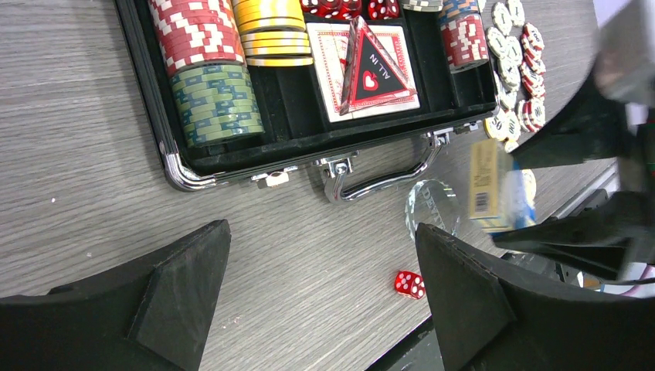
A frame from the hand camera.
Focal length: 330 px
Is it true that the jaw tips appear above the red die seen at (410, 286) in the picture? yes
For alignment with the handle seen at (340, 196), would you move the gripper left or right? right
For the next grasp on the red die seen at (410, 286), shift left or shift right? right
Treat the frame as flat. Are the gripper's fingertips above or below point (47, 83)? below
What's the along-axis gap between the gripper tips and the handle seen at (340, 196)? around 0.061 meters
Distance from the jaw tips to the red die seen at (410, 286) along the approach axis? around 0.026 meters
